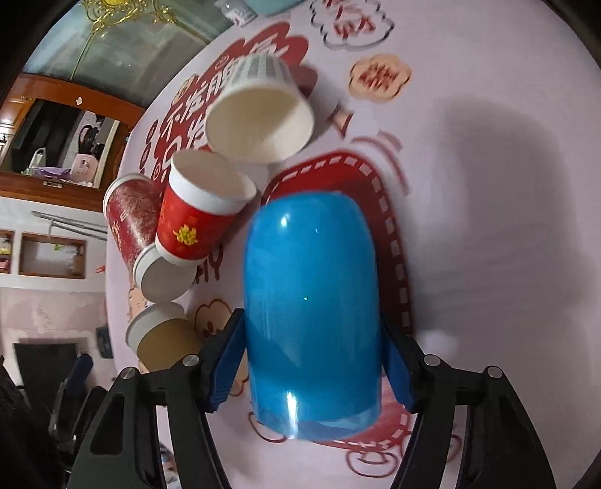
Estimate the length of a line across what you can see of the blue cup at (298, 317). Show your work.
Actual size: about 5.9 cm
Edge pixels: (245, 321), (380, 313)
Size in pixels = sqrt((380 - 245)^2 + (321 - 313)^2) = 135 px
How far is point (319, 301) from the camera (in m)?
0.084
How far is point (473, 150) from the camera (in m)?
0.101
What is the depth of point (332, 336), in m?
0.082
